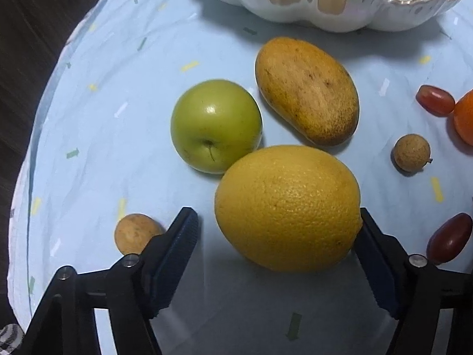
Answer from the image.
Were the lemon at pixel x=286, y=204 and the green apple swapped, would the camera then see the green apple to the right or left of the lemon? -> Right
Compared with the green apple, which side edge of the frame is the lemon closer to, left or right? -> Right
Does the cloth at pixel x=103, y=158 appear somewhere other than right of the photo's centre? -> Yes
